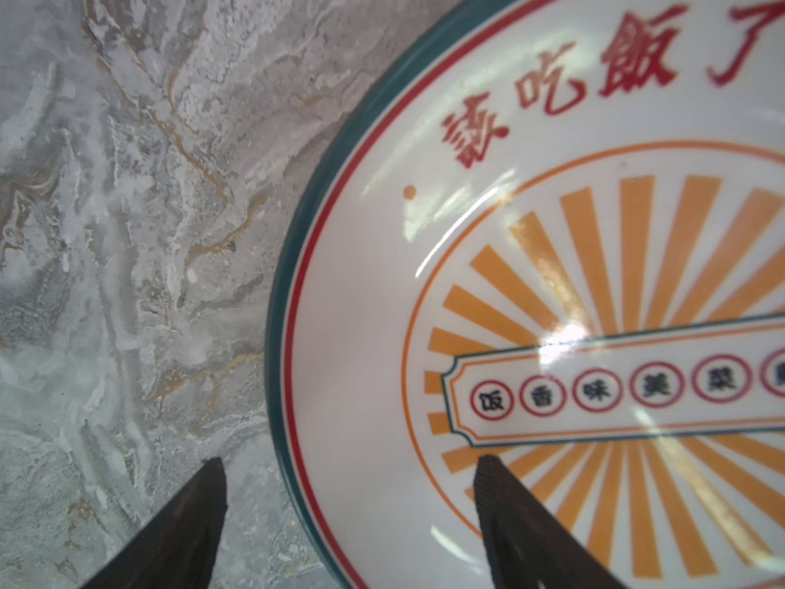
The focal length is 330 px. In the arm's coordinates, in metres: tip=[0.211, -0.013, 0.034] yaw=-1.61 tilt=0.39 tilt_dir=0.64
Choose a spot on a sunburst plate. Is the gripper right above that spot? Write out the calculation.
Sunburst plate: at (590, 285)
Spot straight below the gripper: (357, 451)
Offset right in the picture ≈ 0.061 m
Offset up in the picture ≈ 0.052 m
Picture right, in the arm's axes = (cos(yaw), sin(yaw)) = (cos(-1.61), sin(-1.61)) = (-0.039, -0.999)
Picture up, in the arm's axes = (-sin(yaw), cos(yaw)) = (0.999, -0.039)
Move = offset right × picture right + offset up × picture up = 0.061 × (-0.039, -0.999) + 0.052 × (0.999, -0.039) = (0.050, -0.063) m
Target = tip + move = (0.211, -0.013) + (0.050, -0.063) = (0.261, -0.076) m
Distance to move = √(0.050² + (-0.063)²) = 0.080 m
Lined up (within 0.02 m)? 0.080 ≥ 0.02, so no
